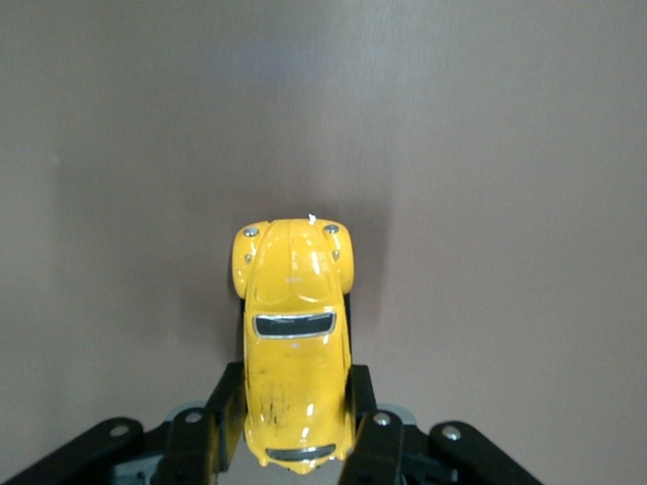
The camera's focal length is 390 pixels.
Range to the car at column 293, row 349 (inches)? 5.4 in
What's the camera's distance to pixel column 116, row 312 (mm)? 166 mm
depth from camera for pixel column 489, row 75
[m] 0.174 m
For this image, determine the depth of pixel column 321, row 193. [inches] 6.7 in
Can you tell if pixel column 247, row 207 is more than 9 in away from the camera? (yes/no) No
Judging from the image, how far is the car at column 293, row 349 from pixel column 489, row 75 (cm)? 14.6 cm
